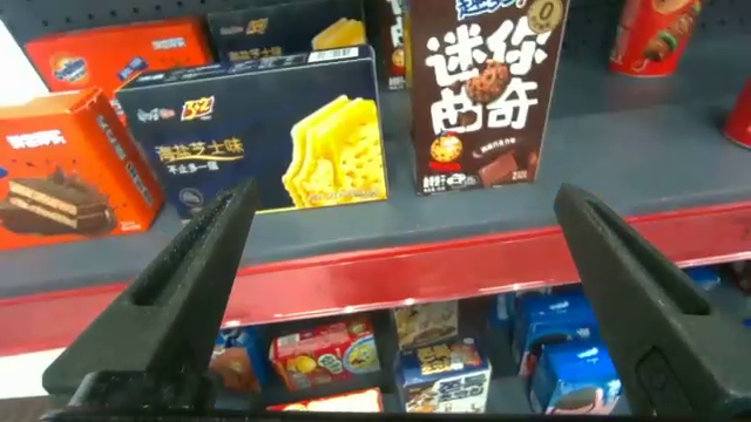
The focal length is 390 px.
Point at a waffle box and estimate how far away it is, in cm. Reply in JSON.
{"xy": [270, 118], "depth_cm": 24.6}
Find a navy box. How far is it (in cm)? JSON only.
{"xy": [266, 29], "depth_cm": 40.5}
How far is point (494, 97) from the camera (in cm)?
24.6
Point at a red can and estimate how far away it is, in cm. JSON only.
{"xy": [658, 21], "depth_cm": 38.2}
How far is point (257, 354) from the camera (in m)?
0.589
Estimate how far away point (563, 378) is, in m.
0.475
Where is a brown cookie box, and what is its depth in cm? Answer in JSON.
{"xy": [484, 45], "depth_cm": 22.4}
